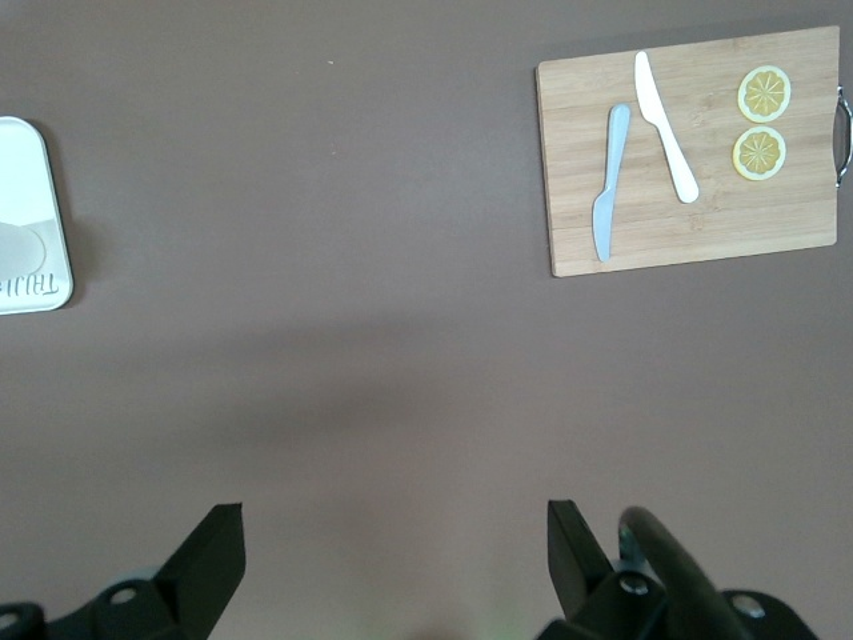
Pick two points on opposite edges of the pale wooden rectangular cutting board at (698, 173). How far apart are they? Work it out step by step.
True size ≈ 23.9 cm
Edge pixels: (684, 46), (708, 259)
Apparent size = √((708 - 684)² + (259 - 46)²) = 214 px
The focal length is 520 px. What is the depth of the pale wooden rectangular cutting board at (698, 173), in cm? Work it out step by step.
Distance from the camera = focal length · true size / apparent size = 520 · 23.9 / 214 = 58.1 cm
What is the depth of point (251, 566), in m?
0.666
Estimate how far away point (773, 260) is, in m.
0.609
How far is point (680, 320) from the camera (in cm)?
62.0
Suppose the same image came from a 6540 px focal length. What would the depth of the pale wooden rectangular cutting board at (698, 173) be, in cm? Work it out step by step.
Distance from the camera = focal length · true size / apparent size = 6540 · 23.9 / 214 = 730.4 cm
